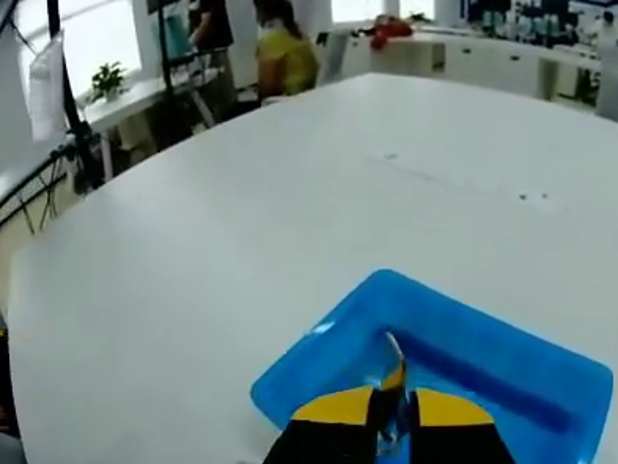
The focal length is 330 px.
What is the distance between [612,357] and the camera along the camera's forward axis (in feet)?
0.523

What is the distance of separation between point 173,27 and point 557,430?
1.889 metres

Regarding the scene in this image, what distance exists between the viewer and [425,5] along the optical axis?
16.082 feet

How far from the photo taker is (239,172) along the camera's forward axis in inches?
20.40

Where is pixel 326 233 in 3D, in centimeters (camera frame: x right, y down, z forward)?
(1.8, 0.2, 35.2)

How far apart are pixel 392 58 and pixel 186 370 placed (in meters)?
3.093

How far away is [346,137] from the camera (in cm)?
56.7

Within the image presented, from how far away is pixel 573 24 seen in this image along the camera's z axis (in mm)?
3017

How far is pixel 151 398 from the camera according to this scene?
8.72 inches

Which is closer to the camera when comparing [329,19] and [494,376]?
[494,376]

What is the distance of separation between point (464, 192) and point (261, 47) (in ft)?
5.389

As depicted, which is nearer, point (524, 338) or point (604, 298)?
point (524, 338)

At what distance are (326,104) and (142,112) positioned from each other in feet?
7.276

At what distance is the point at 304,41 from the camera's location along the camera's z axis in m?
1.650

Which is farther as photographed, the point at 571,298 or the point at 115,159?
the point at 115,159

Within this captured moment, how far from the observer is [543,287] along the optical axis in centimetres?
23.4

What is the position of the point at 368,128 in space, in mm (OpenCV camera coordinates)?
(106, -194, 593)

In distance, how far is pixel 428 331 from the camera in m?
0.207

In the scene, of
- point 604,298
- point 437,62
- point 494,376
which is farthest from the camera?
point 437,62

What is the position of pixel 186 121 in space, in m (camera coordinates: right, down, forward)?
(-0.953, -0.793, 2.285)

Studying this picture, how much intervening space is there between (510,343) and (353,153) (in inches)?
15.71

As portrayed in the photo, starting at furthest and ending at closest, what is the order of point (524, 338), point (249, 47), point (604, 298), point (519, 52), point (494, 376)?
point (249, 47), point (519, 52), point (604, 298), point (494, 376), point (524, 338)

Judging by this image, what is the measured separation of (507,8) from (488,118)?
501.9 cm
